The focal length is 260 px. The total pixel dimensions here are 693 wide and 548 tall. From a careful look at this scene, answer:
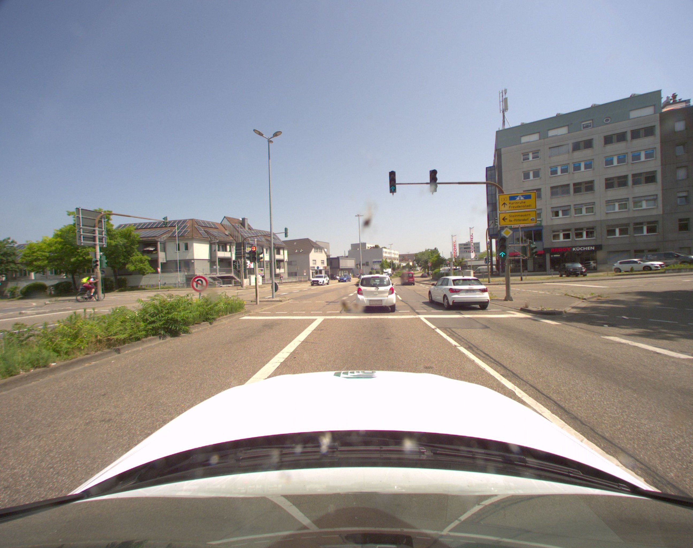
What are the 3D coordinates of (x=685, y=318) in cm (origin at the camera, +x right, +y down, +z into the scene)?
(1015, 138, 788)

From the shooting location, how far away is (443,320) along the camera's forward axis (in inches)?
331

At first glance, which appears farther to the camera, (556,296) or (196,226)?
(196,226)

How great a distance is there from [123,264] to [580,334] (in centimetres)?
5002

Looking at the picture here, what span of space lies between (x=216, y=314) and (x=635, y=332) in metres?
12.0

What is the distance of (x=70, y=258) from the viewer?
34.8 metres

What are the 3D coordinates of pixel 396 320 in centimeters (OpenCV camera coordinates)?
(148, 157, 853)

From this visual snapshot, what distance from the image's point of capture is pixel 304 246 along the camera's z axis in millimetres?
75590

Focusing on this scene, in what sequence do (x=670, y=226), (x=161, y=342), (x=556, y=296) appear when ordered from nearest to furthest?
1. (x=161, y=342)
2. (x=556, y=296)
3. (x=670, y=226)

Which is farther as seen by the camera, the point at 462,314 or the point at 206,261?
the point at 206,261

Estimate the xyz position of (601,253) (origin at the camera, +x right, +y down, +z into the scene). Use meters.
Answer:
(34.66, -2.65, 35.98)

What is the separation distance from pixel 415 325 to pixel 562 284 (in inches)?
893

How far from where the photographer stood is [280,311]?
1143cm

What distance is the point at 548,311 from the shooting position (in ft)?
30.6

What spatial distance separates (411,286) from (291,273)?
165 feet

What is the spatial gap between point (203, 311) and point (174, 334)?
79.9 inches

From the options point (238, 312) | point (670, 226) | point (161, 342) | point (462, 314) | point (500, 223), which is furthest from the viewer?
point (670, 226)

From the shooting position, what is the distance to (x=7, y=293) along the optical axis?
4481 cm

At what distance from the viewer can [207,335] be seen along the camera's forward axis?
689cm

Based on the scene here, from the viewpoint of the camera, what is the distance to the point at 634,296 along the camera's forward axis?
1377 centimetres

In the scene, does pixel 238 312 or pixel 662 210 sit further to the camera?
pixel 662 210

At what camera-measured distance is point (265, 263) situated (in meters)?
52.6

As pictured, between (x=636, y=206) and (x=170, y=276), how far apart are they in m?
67.1
